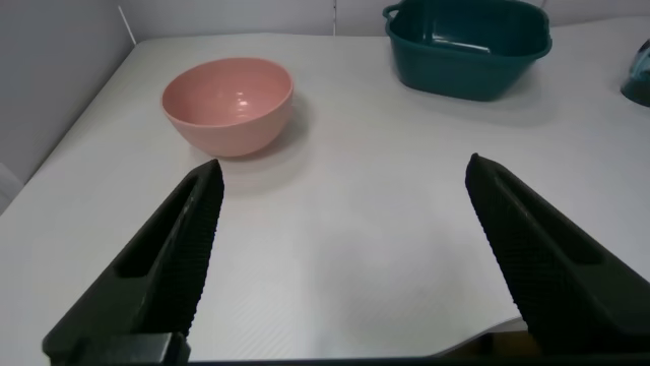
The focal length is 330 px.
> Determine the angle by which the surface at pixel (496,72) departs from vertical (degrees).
21
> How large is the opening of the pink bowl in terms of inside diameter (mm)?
144
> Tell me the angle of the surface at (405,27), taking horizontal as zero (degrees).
75
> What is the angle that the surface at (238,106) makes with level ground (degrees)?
44
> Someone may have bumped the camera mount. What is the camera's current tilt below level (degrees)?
47
